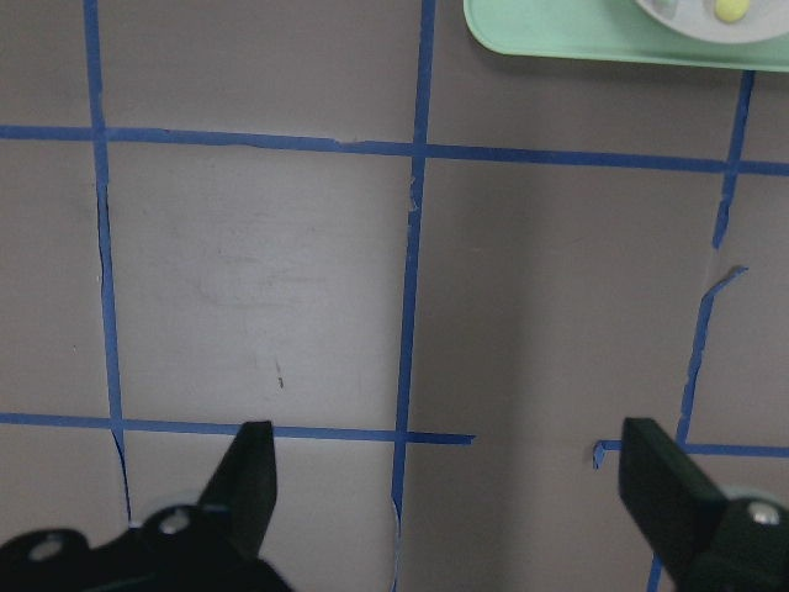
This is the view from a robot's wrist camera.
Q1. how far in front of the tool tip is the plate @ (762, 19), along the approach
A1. 294 mm

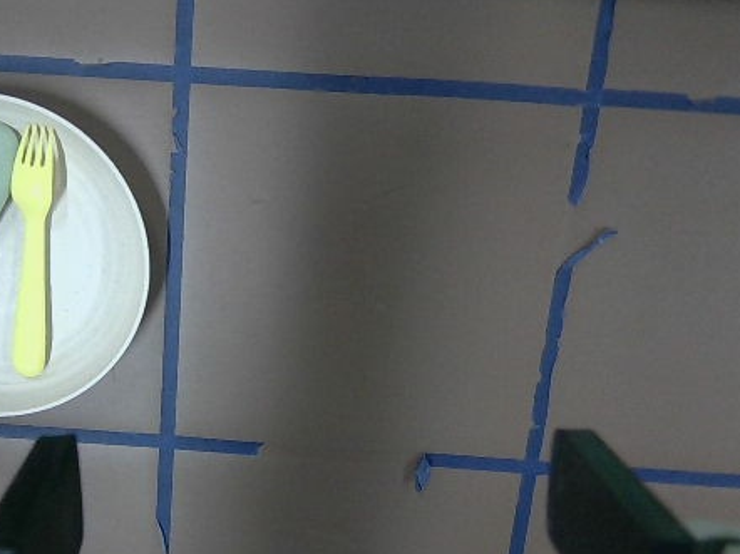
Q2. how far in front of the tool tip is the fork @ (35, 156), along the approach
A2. 306 mm

